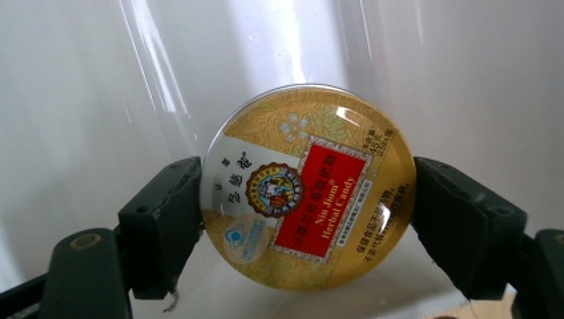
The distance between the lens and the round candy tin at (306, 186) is 3.1 inches.
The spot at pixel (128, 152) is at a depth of 7.4 inches.
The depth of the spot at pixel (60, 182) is 7.3 inches.
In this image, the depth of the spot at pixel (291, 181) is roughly 3.0 inches.
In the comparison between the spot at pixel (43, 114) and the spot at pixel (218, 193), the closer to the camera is the spot at pixel (218, 193).
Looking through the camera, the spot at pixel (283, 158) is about 3.0 inches away.
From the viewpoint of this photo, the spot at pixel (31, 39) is 6.6 inches away.
